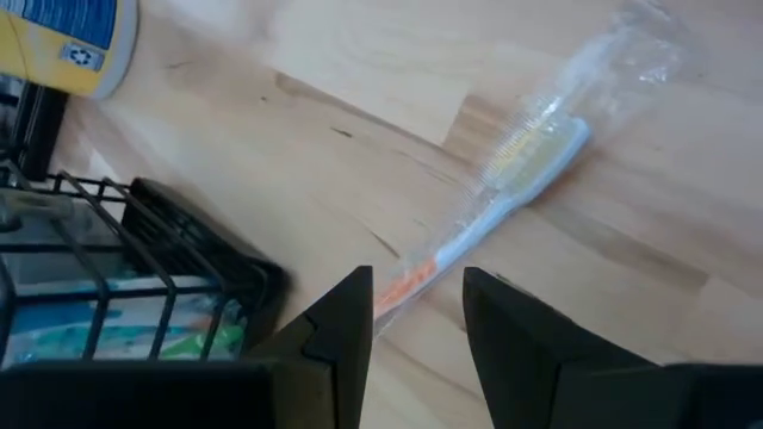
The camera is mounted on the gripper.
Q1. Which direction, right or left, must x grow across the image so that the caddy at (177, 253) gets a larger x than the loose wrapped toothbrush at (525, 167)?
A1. left

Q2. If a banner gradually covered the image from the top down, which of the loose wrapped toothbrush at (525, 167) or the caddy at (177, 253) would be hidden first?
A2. the loose wrapped toothbrush

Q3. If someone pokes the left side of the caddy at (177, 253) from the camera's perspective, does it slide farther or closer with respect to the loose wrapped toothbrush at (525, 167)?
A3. closer

